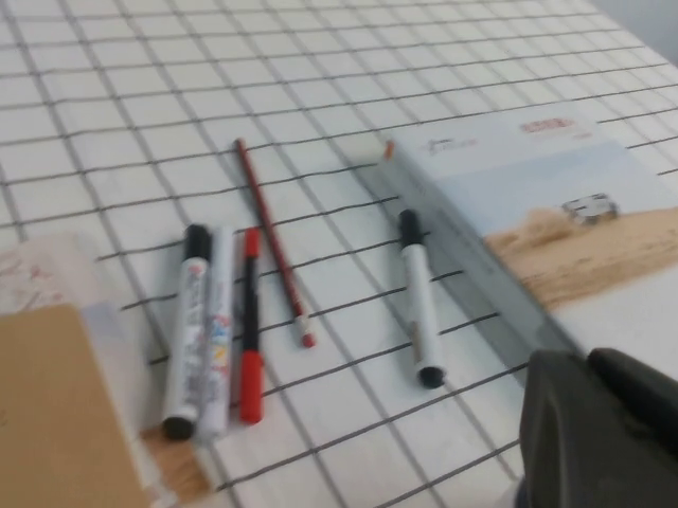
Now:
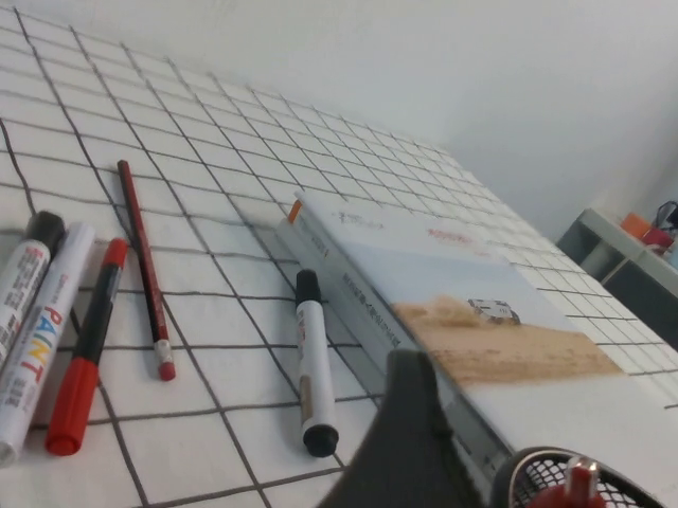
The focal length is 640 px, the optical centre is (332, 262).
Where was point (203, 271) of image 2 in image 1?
[320, 234]
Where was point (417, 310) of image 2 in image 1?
[508, 237]
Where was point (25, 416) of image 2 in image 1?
[223, 406]
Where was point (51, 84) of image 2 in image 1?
[161, 68]
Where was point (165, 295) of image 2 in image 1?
[295, 269]
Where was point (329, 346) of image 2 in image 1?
[434, 281]
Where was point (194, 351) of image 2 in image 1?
[324, 316]
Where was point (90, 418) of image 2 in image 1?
[263, 392]
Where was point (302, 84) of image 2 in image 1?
out of view
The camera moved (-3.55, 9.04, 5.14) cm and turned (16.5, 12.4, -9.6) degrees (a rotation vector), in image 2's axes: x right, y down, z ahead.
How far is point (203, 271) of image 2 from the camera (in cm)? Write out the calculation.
Same point in image 1: (320, 234)
Lens distortion: small
With the camera's turn undone = (320, 234) rotated by (-16.5, -12.4, 9.6) degrees = (165, 409)
Shift in y = 409 - 271 = 138 px
Pixels from centre = 409 - 262 = 147 px
Depth = (focal length · move down - pixels from centre · move ahead) / shift = (640 · 9.04 - 147 · 5.14) / 138 = (5785.6 - 755.58) / 138 = 5030.02 / 138 = 36.4 cm
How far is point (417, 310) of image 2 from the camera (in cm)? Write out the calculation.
Same point in image 1: (508, 237)
Lens distortion: small
With the camera's turn undone = (508, 237) rotated by (-16.5, -12.4, 9.6) degrees = (355, 441)
Shift in y = 441 - 310 = 131 px
Pixels from centre = 441 - 262 = 179 px
Depth = (focal length · move down - pixels from centre · move ahead) / shift = (640 · 9.04 - 179 · 5.14) / 131 = (5785.6 - 920.06) / 131 = 4865.54 / 131 = 37.1 cm
